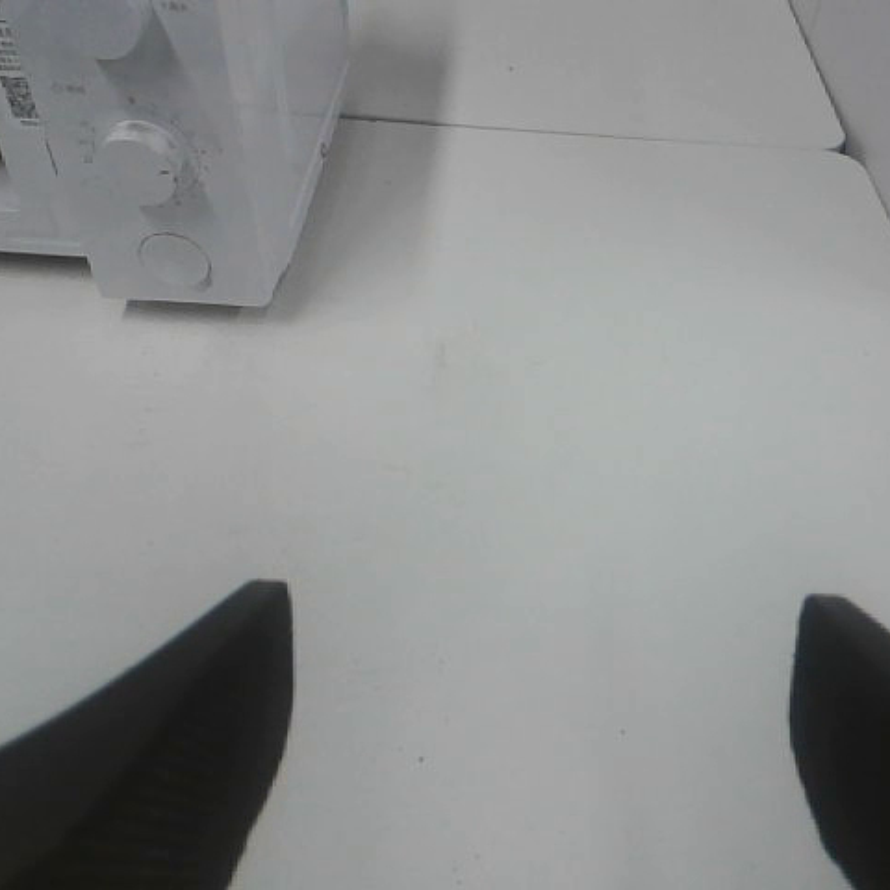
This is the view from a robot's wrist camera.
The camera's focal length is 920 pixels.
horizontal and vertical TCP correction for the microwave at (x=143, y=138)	left 18.4 cm; up 3.6 cm
